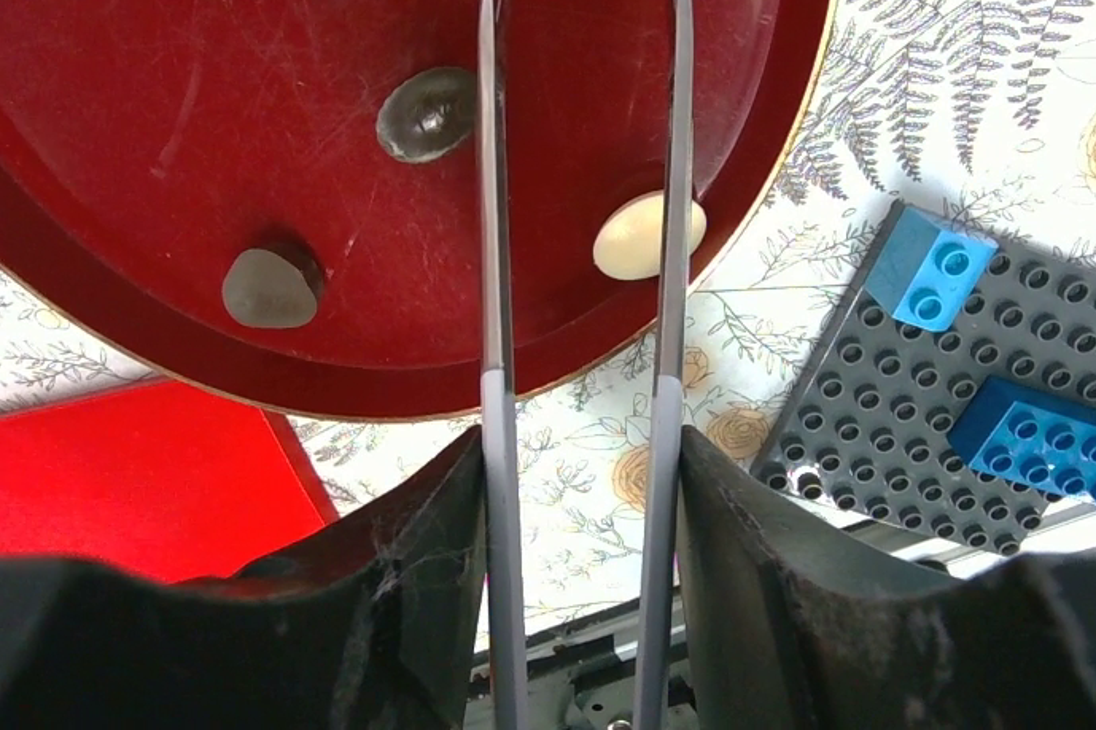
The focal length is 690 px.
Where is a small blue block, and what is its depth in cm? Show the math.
Pixel: (1036, 439)
Endpoints: (1038, 488), (1066, 402)
Apparent size = √((1066 - 1038)² + (488 - 402)²) = 90 px
True size ≈ 3.4 cm
Distance from the camera = focal length · true size / apparent size = 690 · 3.4 / 90 = 26.1 cm
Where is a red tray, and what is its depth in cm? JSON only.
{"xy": [145, 100], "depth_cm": 23.1}
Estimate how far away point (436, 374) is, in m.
0.274
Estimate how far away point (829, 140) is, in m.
0.236
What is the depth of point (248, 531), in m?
0.323
